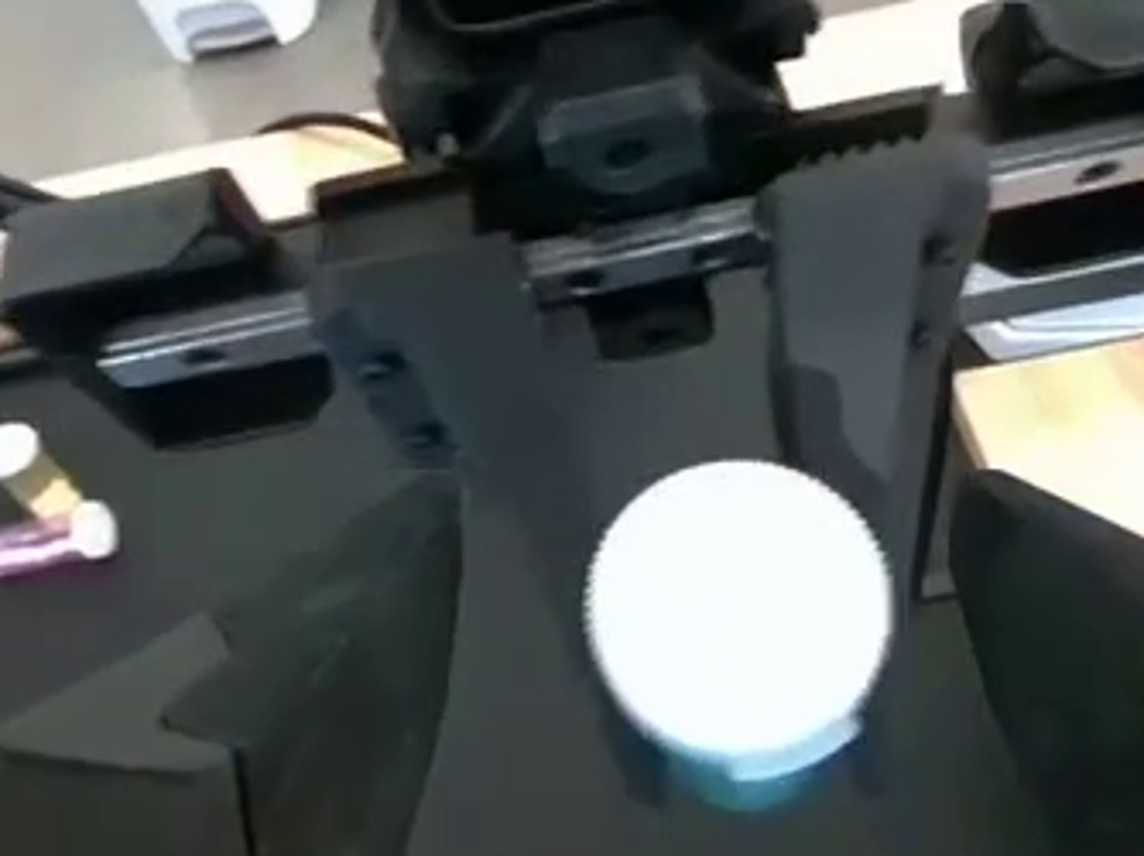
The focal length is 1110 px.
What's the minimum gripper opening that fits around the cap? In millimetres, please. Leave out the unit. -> 29
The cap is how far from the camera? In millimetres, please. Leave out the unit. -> 102
